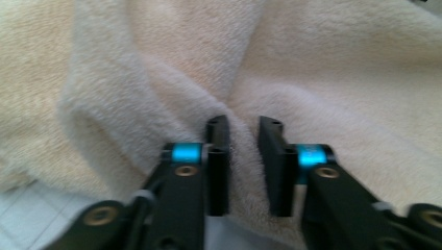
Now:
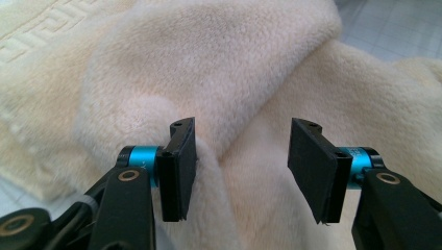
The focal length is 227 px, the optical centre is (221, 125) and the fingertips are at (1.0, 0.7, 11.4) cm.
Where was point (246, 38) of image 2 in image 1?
out of view
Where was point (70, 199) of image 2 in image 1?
[33, 190]
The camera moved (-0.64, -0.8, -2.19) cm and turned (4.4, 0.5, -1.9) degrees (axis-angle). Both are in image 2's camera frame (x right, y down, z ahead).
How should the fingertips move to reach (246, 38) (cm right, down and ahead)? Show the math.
Match in image 1: out of view, so can't triangulate
Depth by eye ~ 17.3 cm
Right of the camera = (x - centre x) * depth / focal length = (246 - 221) * 17.3 / 227 = 1.9 cm
Down from the camera = (y - centre y) * depth / focal length = (38 - 125) * 17.3 / 227 = -6.6 cm
From the fingertips = (right, down, depth) - fingertips = (1.9, -6.6, 17.3) - (1.0, 0.7, 11.4) = (0.9, -7.3, 5.9) cm
Is that point where the fingertips would close? no
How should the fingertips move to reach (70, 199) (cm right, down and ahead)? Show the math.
Match in image 1: (33, 190)
Lens distortion: small
With the camera's turn undone = (33, 190) rotated by (-4.4, -0.5, 1.9) degrees = (23, 203)
Disparity in x = 23 - 70 = -47 px
Pixels from centre = 23 - 221 = -198 px
Depth = (focal length * move right - pixels from centre * move ahead) / disparity = (227 * (-0.64) - (-198) * (-2.19)) / (-47) = (-145.28 - 433.62) / (-47) = -578.9 / (-47) = 12.3 cm
Right of the camera = (x - centre x) * depth / focal length = (70 - 221) * 12.3 / 227 = -8.2 cm
Down from the camera = (y - centre y) * depth / focal length = (199 - 125) * 12.3 / 227 = 4.0 cm
From the fingertips = (right, down, depth) - fingertips = (-8.2, 4.0, 12.3) - (1.0, 0.7, 11.4) = (-9.2, 3.3, 0.9) cm
Is that point where the fingertips would close? no
